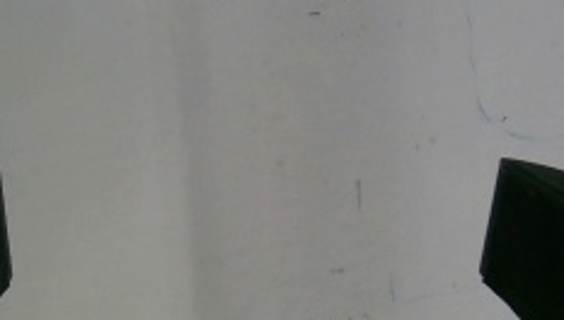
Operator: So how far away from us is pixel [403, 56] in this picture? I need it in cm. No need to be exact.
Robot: Roughly 26 cm from the viewpoint.
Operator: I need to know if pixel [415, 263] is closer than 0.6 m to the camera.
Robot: Yep.
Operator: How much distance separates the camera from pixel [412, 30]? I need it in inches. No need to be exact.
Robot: Looks like 10 in.
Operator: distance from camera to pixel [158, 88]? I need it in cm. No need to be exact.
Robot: It's roughly 24 cm from the lens.
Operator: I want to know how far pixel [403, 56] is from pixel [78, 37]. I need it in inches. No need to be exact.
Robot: About 6 in.
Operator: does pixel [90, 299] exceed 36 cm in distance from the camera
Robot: Nope.
